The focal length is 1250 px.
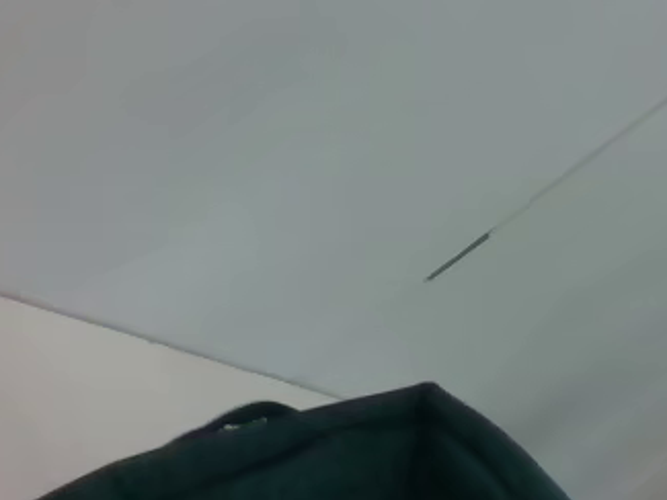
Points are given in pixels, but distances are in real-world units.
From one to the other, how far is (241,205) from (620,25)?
0.19 m

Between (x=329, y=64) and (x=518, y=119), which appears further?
(x=518, y=119)

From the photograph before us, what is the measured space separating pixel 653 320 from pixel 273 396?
37.0 centimetres

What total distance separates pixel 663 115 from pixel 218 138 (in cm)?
27.5

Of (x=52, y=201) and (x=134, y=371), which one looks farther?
(x=134, y=371)

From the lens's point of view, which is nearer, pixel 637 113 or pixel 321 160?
pixel 321 160

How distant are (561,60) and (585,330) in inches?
14.44

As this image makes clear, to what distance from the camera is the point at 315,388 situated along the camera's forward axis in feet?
2.45

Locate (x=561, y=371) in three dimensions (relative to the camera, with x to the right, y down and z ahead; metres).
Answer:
(0.173, 0.093, 0.937)

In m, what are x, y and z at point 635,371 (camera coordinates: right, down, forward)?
(0.252, 0.102, 1.029)

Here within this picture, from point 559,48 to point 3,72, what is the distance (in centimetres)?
25.0

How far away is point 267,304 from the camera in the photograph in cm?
63.1

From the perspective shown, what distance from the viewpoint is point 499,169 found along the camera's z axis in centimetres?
62.0

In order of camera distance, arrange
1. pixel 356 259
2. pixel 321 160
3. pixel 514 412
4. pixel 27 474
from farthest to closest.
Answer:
pixel 514 412, pixel 356 259, pixel 321 160, pixel 27 474

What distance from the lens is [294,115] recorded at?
50.4 centimetres

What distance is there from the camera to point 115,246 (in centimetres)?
52.6

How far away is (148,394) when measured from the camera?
0.58 metres

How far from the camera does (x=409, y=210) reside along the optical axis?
0.61 meters

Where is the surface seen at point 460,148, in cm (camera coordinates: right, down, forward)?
(6.0, -4.8, 58.5)

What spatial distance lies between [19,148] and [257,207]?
12.9cm

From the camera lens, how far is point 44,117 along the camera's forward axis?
0.44 metres

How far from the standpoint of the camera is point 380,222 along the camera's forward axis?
612mm

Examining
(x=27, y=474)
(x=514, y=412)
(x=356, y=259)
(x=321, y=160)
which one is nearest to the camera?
(x=27, y=474)
